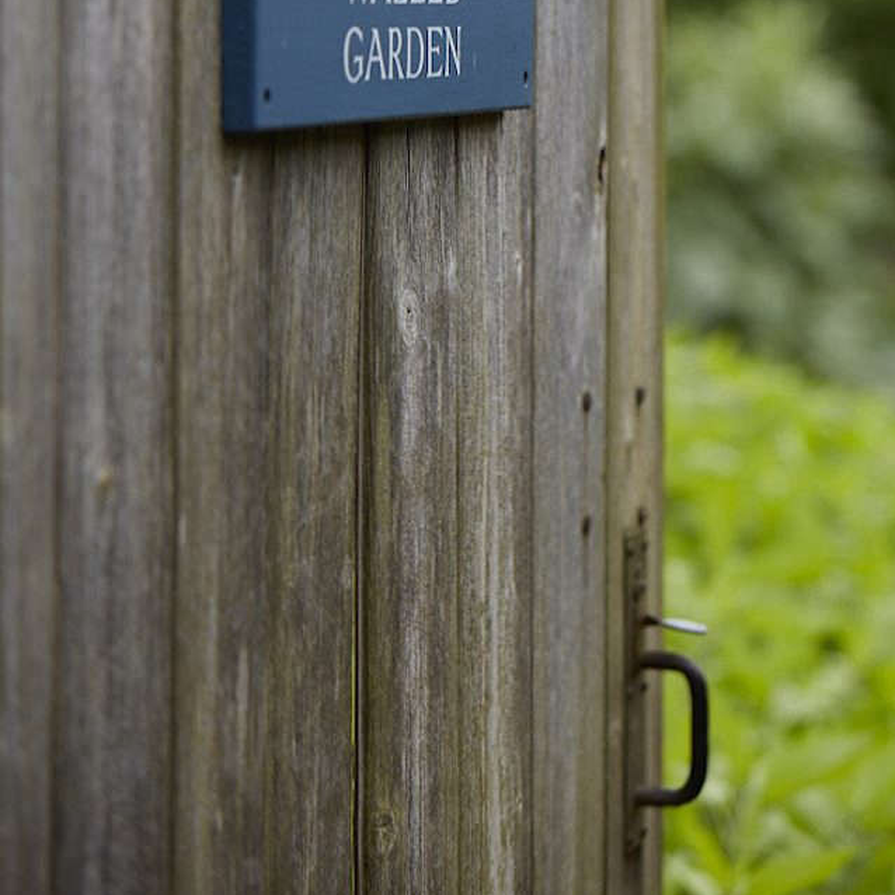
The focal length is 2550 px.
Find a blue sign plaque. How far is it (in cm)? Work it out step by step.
Position in the image: (373, 14)
Opposite edges: (222, 21), (533, 9)
Span in pixels = sqrt((533 - 222)**2 + (21 - 9)**2) = 311 px
Actual span ~ 18.4 cm
Distance = focal length * actual span / span in pixels = 2550 * 18.4 / 311 = 150.9 cm
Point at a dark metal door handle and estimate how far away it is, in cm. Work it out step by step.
Position in the image: (696, 728)
Opposite edges: (682, 657), (683, 804)
Span in pixels = sqrt((683 - 682)**2 + (804 - 657)**2) = 147 px
Actual span ~ 10.7 cm
Distance = focal length * actual span / span in pixels = 2550 * 10.7 / 147 = 185.6 cm
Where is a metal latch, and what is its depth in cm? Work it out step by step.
Position in the image: (637, 696)
Opposite edges: (640, 845), (643, 514)
Span in pixels = sqrt((643 - 640)**2 + (845 - 514)**2) = 331 px
Actual span ~ 24.1 cm
Distance = focal length * actual span / span in pixels = 2550 * 24.1 / 331 = 185.7 cm
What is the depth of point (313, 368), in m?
1.508
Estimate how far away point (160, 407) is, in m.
1.399
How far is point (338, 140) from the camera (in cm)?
151.7
